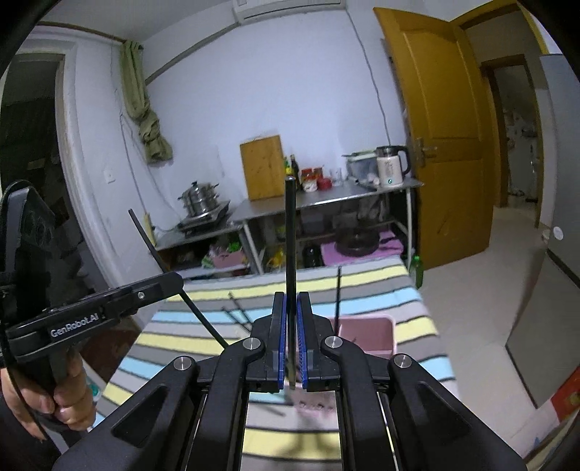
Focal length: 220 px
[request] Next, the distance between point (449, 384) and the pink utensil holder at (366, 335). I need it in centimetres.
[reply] 18.7 centimeters
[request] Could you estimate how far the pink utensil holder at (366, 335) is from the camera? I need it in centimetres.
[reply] 27.5 centimeters
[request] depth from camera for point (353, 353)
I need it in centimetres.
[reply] 7.2 centimeters
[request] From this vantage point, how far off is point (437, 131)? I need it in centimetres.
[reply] 106.3 centimeters
